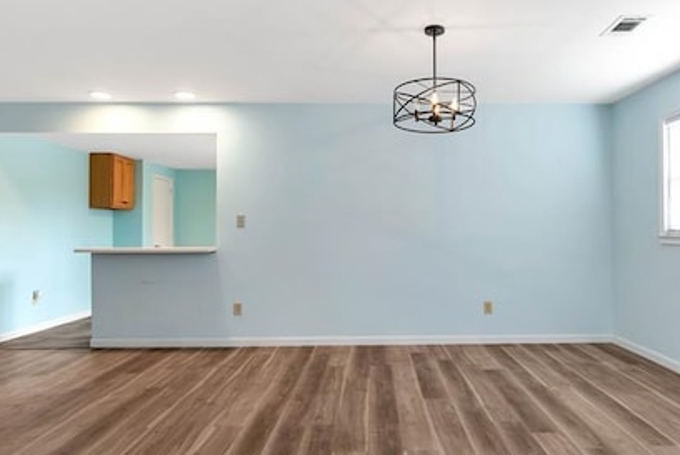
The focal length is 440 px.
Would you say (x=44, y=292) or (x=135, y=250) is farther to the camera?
(x=44, y=292)

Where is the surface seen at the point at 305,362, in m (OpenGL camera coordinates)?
(-0.28, -1.16, -3.86)

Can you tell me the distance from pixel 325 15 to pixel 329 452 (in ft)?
7.87

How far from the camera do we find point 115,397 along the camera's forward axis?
3171 mm

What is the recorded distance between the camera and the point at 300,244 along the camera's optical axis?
14.6 feet

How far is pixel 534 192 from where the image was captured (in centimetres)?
428

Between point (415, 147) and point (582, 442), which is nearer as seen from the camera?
point (582, 442)

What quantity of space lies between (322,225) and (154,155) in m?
3.13

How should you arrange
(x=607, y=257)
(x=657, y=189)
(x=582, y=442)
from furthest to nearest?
1. (x=607, y=257)
2. (x=657, y=189)
3. (x=582, y=442)

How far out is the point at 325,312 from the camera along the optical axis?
4.43 m

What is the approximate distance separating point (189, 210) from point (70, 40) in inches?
190

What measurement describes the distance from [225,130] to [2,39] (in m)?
1.81

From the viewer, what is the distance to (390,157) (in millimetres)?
4394

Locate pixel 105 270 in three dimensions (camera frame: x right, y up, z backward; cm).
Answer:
(-232, -43, -466)

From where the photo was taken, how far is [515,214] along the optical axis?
430cm

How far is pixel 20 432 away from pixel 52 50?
246 centimetres

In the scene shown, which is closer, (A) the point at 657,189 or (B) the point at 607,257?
(A) the point at 657,189

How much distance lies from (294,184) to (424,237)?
55.9 inches

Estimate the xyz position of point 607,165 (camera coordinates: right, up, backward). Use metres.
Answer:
(2.76, 0.64, -4.24)

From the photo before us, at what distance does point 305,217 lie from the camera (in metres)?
4.46

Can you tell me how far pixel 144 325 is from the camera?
4.63 m

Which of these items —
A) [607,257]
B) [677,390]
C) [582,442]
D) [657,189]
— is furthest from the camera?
[607,257]

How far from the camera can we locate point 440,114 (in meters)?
2.55
